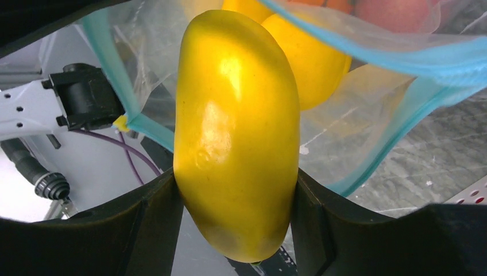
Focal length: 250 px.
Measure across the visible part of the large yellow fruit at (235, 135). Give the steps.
True span: about 5.5 cm
Endpoints: (174, 134), (299, 138)
Span in pixels = sqrt((299 - 174)^2 + (138 - 134)^2) = 125 px
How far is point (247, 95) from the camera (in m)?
0.093
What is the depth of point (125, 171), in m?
0.532
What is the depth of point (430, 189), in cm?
27.8
